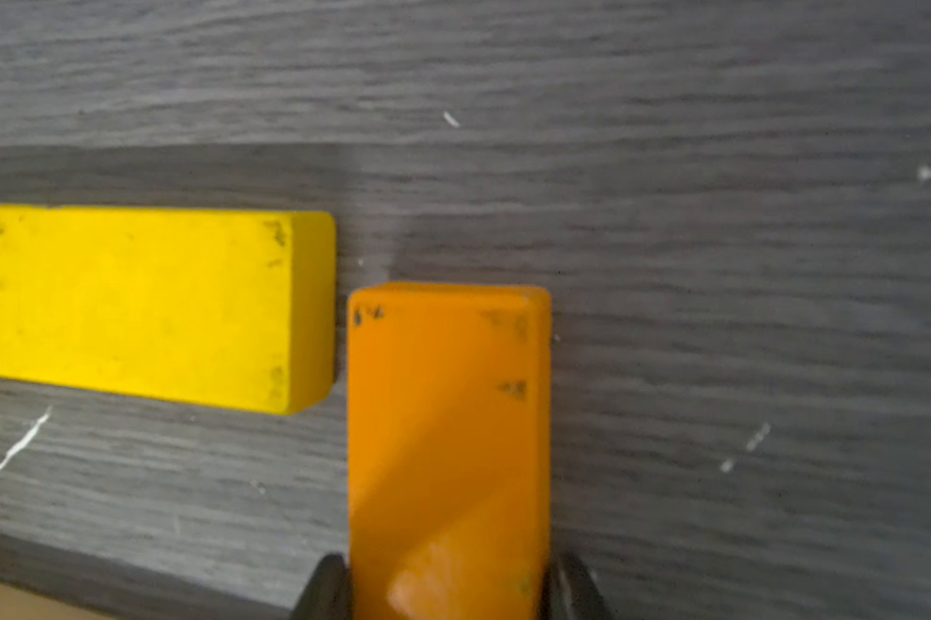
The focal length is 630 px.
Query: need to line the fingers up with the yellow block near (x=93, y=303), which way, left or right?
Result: left
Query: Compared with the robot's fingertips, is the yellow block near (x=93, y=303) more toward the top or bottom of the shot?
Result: top
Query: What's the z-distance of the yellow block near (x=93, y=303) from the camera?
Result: 0.106 metres
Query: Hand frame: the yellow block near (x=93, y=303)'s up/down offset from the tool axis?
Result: up 0.029 metres
